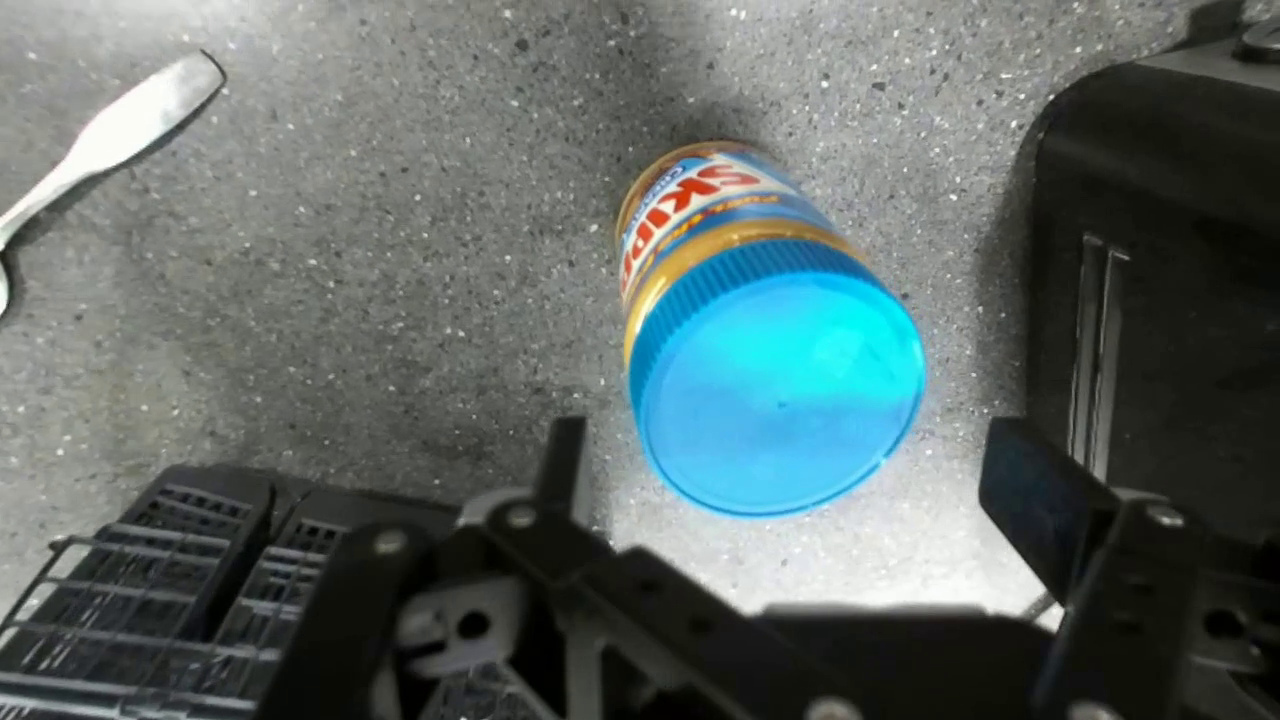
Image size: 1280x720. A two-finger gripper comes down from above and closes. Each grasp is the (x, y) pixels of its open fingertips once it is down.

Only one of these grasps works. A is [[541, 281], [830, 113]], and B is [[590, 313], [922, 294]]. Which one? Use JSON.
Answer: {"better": "B", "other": "slips"}

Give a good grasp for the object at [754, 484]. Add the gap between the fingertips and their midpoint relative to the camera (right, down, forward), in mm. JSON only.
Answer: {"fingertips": [[608, 415], [917, 278]], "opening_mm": 90, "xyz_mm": [30, -3, 198]}

